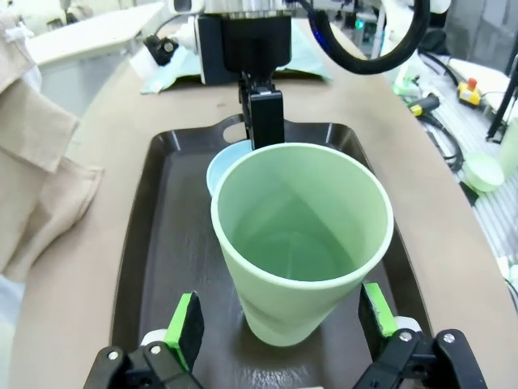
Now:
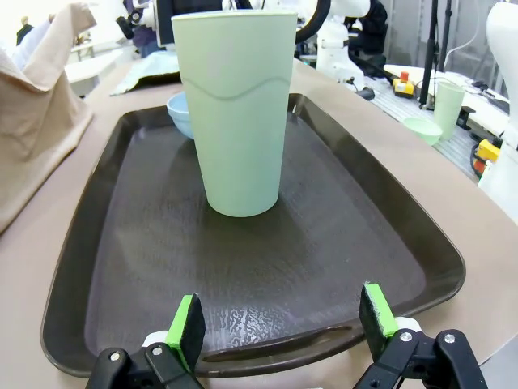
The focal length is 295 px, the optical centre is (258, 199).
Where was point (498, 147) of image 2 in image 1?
out of view
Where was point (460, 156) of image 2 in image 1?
[513, 207]
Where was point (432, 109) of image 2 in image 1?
[499, 142]
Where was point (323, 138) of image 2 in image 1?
hidden
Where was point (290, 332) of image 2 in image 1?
out of view
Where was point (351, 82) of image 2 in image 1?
[416, 81]
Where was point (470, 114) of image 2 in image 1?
out of view
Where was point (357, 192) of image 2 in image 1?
hidden
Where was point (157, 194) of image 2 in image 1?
hidden
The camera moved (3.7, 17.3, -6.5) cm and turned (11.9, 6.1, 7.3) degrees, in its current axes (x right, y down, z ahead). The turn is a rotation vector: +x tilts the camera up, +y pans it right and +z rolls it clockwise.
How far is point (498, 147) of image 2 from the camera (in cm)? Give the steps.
In image 1: out of view, so can't triangulate
Depth ≈ 53.3 cm
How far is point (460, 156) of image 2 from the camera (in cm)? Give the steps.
In image 1: (513, 207)
Lens distortion: too large to triangulate
Depth ≈ 65.3 cm
